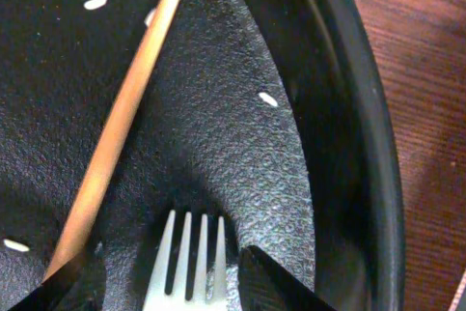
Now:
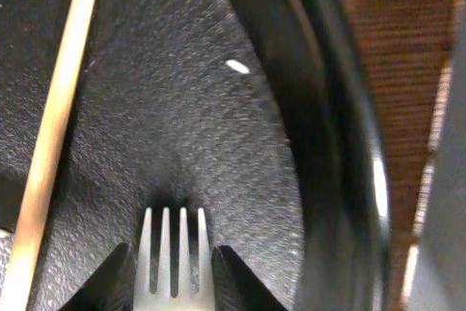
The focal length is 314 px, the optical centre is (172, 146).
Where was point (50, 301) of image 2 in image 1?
out of view
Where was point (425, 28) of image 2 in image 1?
[459, 232]
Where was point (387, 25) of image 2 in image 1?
[432, 220]
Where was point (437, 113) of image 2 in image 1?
[453, 302]
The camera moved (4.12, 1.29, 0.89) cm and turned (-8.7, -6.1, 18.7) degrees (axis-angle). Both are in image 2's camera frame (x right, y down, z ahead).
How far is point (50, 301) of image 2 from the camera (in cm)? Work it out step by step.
In image 1: out of view, so can't triangulate
Depth ≈ 10.6 cm
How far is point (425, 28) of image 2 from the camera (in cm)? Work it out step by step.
In image 1: (459, 232)
Lens distortion: small
With the camera's turn undone = (459, 232) rotated by (8.7, 6.1, -18.7) degrees = (531, 79)
Shift in x = 531 - 425 = 106 px
Pixels from centre = 531 - 172 = 359 px
Depth = (focal length × move right - pixels from centre × move ahead) / shift = (314 × 4.12 - 359 × 0.89) / 106 = (1293.68 - 319.51) / 106 = 974.17 / 106 = 9.2 cm
